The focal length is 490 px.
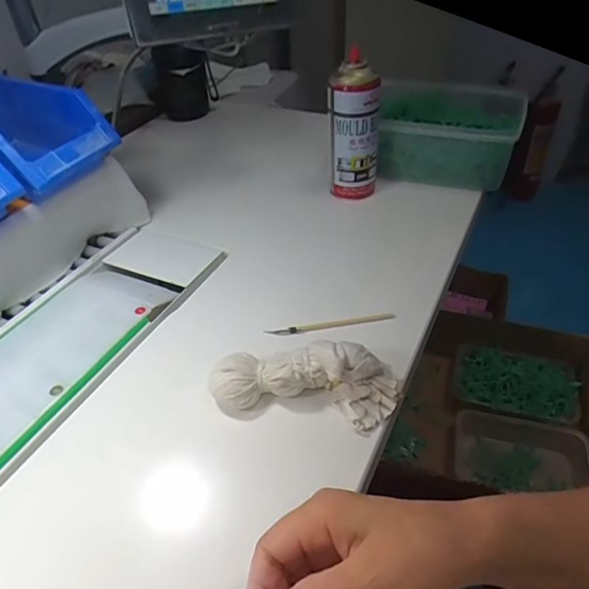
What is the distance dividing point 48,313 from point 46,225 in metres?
0.10

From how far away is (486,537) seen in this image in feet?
0.84

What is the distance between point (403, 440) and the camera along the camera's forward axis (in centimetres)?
69.2

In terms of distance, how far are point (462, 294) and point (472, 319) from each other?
2.558 feet

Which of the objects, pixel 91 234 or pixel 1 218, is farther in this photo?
pixel 91 234

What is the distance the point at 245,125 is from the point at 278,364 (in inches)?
29.36

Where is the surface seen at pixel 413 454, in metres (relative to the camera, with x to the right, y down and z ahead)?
(0.164, 0.220, 0.679)

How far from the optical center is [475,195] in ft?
2.32

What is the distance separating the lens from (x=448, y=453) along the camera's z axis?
0.68 meters

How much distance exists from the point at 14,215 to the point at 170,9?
285mm

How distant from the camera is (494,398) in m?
0.69

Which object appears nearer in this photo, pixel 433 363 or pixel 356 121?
pixel 356 121

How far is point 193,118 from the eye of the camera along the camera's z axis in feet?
3.30

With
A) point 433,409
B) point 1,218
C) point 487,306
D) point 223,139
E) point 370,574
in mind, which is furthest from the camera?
point 487,306

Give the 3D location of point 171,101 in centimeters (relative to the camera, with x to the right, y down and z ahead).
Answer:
(-24.0, -37.8, 96.6)

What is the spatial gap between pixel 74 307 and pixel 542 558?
475mm

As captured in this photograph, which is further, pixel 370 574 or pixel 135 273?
pixel 135 273

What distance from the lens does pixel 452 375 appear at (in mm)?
767

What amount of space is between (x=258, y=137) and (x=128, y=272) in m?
0.49

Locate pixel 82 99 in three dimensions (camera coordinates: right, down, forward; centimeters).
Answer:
(-23.1, -21.3, 53.7)

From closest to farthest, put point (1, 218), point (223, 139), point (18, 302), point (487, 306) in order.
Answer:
1. point (1, 218)
2. point (18, 302)
3. point (223, 139)
4. point (487, 306)

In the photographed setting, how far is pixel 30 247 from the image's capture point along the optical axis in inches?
20.93

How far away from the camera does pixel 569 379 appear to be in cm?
70.5
